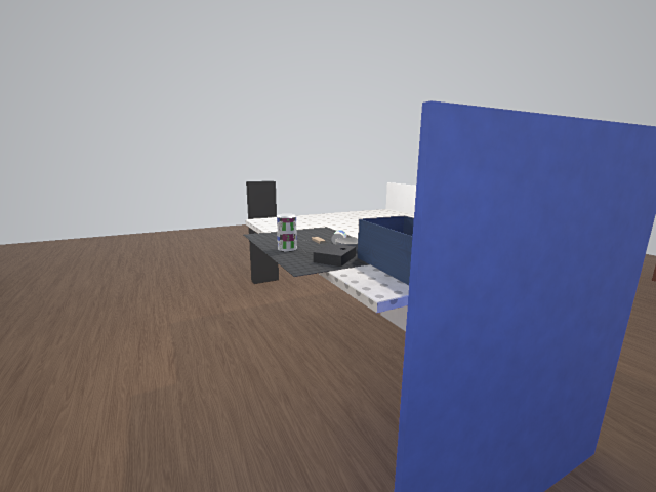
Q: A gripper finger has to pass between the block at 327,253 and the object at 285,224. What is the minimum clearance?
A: about 4.4 inches
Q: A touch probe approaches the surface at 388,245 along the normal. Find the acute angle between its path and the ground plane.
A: about 0°
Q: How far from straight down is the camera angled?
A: about 75°
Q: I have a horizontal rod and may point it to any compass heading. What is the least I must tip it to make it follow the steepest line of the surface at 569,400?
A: about 90°
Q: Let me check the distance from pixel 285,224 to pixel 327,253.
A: about 7.8 inches
